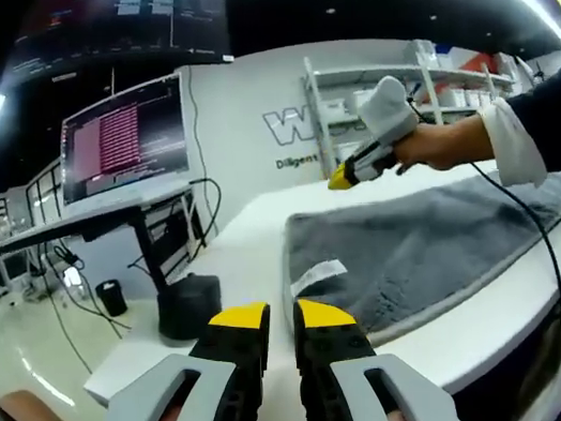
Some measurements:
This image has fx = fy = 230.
* **viewer distance to the surface at (249, 363):** 6 centimeters.
* **the surface at (329, 327) depth from viewpoint:** 8 centimeters.
* **measured depth of the surface at (215, 120):** 264 centimeters.
